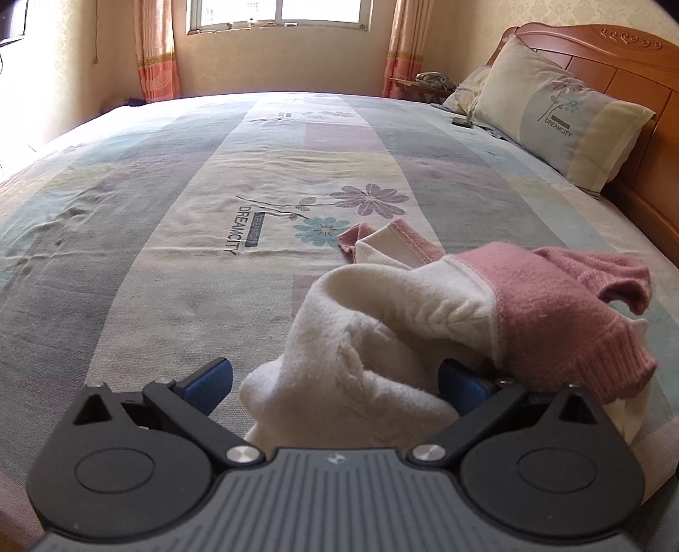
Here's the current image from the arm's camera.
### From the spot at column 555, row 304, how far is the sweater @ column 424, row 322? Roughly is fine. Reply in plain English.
The sweater @ column 424, row 322 lies at a distance from the spot at column 555, row 304 of about 56 mm.

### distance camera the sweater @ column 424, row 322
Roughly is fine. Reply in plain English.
By my estimate, the sweater @ column 424, row 322 is 128 mm from the camera.

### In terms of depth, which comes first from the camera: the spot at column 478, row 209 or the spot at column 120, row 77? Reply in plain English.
Comparing the spot at column 478, row 209 and the spot at column 120, row 77, the smaller distance from the camera belongs to the spot at column 478, row 209.

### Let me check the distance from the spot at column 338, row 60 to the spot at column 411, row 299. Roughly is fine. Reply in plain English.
The spot at column 338, row 60 and the spot at column 411, row 299 sit about 2549 mm from each other.

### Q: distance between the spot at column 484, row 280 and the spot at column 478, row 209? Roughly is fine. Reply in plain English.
Going straight from the spot at column 484, row 280 to the spot at column 478, row 209 covers 373 mm.

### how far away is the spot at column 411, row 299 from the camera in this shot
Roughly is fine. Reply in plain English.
The camera is separated from the spot at column 411, row 299 by 134 mm.

